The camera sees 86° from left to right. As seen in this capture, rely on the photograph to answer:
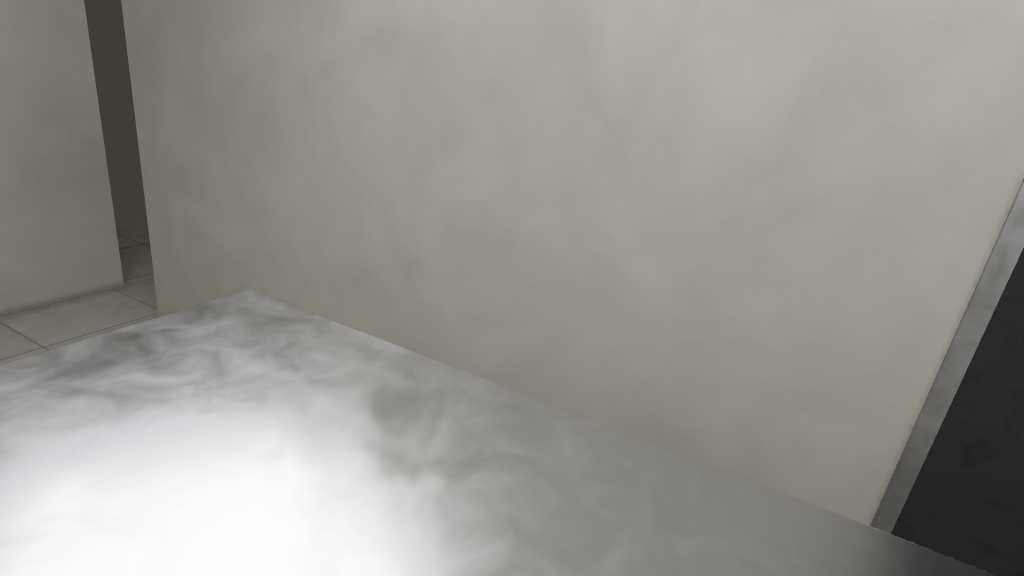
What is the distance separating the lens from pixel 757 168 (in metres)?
1.120

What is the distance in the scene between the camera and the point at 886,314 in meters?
1.081

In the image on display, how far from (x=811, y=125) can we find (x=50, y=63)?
2.685m

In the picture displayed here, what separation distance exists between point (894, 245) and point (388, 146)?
1214 millimetres

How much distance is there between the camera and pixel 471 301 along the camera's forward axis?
60.76 inches

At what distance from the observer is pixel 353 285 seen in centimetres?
174.2

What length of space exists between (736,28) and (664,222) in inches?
15.88

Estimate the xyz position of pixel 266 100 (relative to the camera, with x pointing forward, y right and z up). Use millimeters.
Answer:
(1708, -757, 578)

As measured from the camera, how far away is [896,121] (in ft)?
3.263

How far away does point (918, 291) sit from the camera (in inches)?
41.21

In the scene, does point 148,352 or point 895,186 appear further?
point 895,186

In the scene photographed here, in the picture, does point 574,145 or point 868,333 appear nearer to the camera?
point 868,333

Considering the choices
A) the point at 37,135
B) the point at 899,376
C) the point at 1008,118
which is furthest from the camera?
the point at 37,135

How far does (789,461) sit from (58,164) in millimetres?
2842

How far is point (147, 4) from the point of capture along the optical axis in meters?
1.847

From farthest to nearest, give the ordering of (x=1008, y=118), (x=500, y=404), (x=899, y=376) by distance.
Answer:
1. (x=899, y=376)
2. (x=1008, y=118)
3. (x=500, y=404)

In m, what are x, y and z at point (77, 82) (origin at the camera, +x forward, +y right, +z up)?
(2.261, -1.775, 0.839)

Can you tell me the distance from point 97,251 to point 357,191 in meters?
1.661

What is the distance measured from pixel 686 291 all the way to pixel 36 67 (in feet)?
8.341

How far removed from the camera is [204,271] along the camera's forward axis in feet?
6.861

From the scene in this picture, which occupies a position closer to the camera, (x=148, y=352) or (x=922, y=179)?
(x=148, y=352)

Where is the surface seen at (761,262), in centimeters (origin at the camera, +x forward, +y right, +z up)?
(116.3, 52.4, 5.4)

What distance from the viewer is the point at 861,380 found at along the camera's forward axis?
1.133 meters
